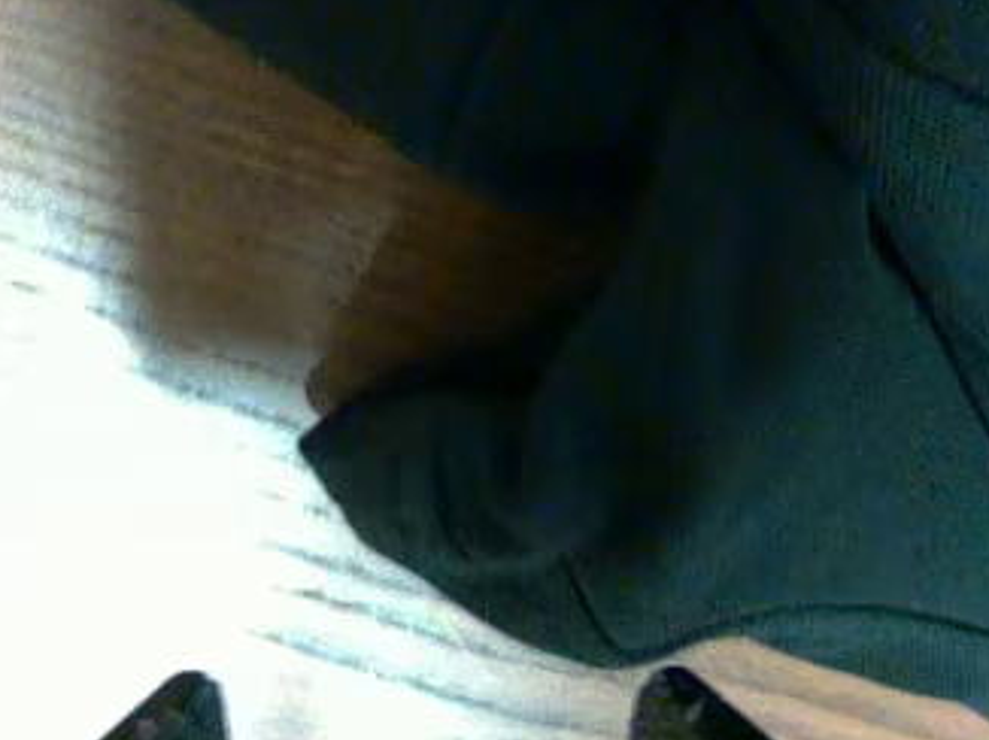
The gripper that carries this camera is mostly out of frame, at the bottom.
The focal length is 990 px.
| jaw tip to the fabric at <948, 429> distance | 8.5 cm |
